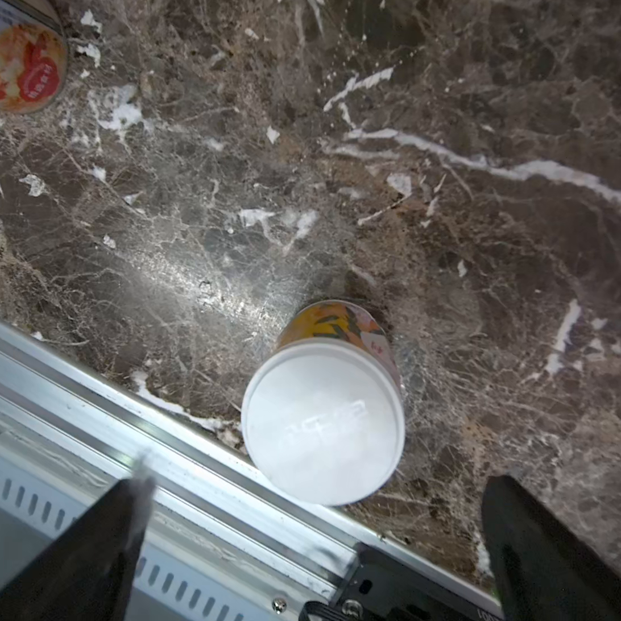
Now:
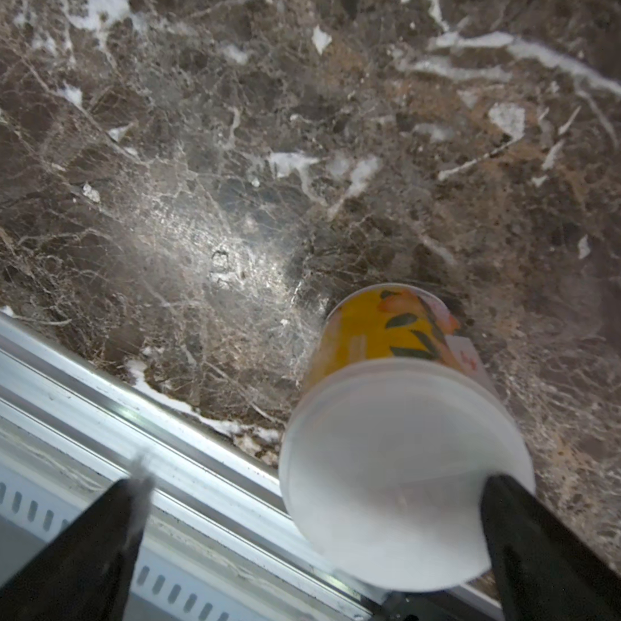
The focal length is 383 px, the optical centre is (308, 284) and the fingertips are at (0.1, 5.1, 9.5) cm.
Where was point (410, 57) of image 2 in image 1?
[332, 145]
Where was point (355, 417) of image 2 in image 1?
[289, 376]
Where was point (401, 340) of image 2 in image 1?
[321, 329]
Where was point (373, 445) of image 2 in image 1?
[302, 395]
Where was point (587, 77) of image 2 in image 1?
[447, 155]
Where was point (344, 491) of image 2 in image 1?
[285, 428]
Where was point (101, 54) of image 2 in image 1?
[121, 145]
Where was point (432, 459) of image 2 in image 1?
[341, 402]
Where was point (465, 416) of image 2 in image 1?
[361, 373]
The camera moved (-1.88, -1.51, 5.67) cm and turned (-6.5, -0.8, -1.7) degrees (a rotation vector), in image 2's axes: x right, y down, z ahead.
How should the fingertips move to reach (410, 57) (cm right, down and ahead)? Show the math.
Same point in image 1: (332, 145)
Lens distortion: small
Without the rotation = (332, 145) rotated by (6.5, 0.8, 1.7) degrees = (344, 94)
Disparity in x = 344 - 410 = -66 px
Pixels from centre = 344 - 308 = 36 px
Depth = (focal length * move right - pixels from centre * move ahead) / disparity = (383 * (-1.88) - 36 * 5.67) / (-66) = (-720.04 - 204.12) / (-66) = -924.16 / (-66) = 14.0 cm
Right of the camera ≈ 3.7 cm
Down from the camera ≈ -7.7 cm
From the fingertips = (right, down, depth) - fingertips = (3.7, -7.7, 14.0) - (0.1, 5.1, 9.5) = (3.6, -12.8, 4.5) cm
Between the fingers? no
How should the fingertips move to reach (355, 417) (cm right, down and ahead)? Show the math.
Same point in image 1: (289, 376)
Lens distortion: small
Without the rotation = (289, 376) rotated by (6.5, 0.8, 1.7) degrees = (293, 331)
Disparity in y = 331 - 417 = -86 px
Pixels from centre = 331 - 284 = 47 px
Depth = (focal length * move down - pixels from centre * move ahead) / disparity = (383 * (-1.51) - 47 * 5.67) / (-86) = (-578.33 - 266.49) / (-86) = -844.82 / (-86) = 9.8 cm
Right of the camera ≈ 1.2 cm
Down from the camera ≈ 3.2 cm
From the fingertips = (right, down, depth) - fingertips = (1.2, 3.2, 9.8) - (0.1, 5.1, 9.5) = (1.1, -1.9, 0.3) cm
Between the fingers? maybe
